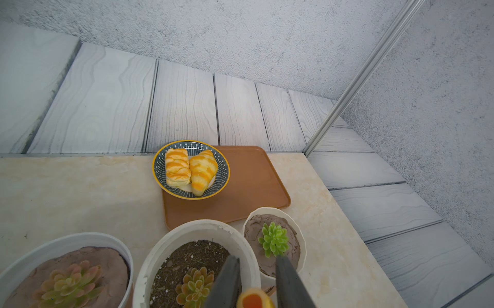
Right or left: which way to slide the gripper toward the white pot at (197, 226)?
left
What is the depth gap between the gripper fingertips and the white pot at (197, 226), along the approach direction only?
14.8 cm
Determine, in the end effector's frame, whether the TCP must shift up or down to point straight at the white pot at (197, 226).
down
